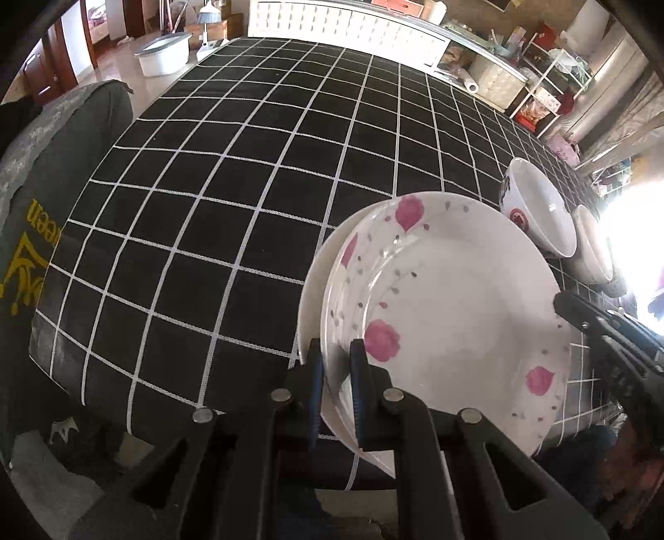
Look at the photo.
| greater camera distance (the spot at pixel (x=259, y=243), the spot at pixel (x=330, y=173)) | the spot at pixel (x=330, y=173) |
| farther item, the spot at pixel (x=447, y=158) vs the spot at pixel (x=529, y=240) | the spot at pixel (x=447, y=158) |
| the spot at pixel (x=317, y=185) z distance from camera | 19.5 centimetres |
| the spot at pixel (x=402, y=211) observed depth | 14.4 centimetres |
